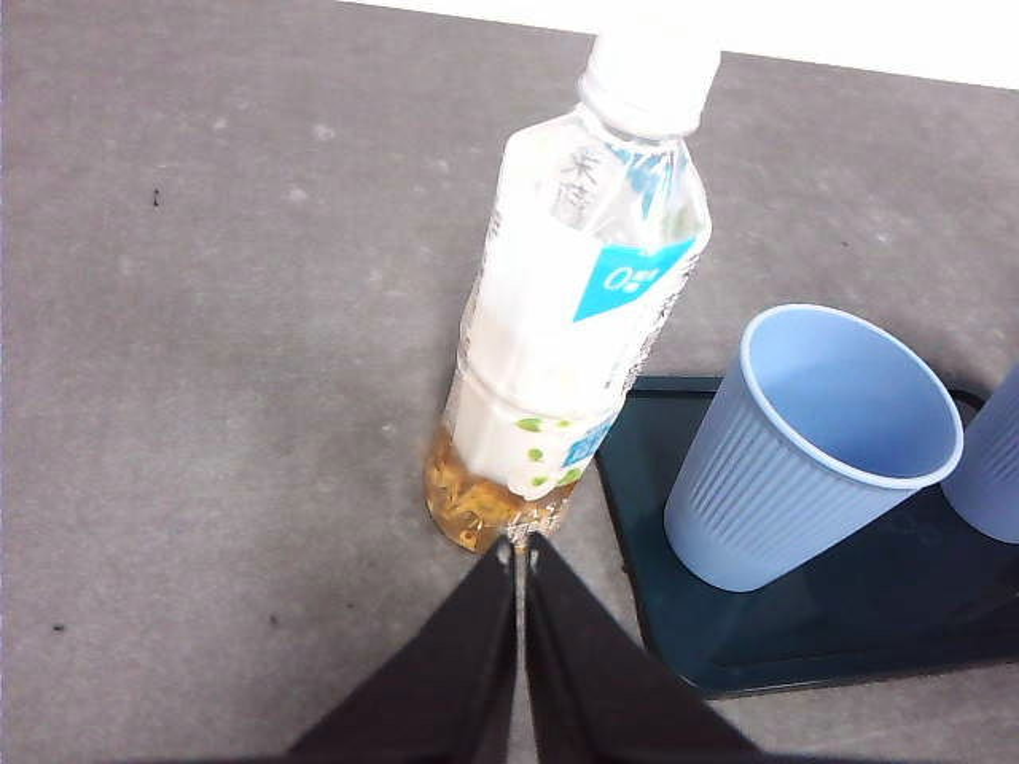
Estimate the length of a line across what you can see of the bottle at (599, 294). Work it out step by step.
Actual size: about 5.6 cm
Edge pixels: (482, 265), (667, 312)
Apparent size = sqrt((667 - 482)^2 + (312 - 265)^2) = 191 px
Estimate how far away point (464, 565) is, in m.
0.302
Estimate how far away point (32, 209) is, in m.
0.379
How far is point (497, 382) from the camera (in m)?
0.216
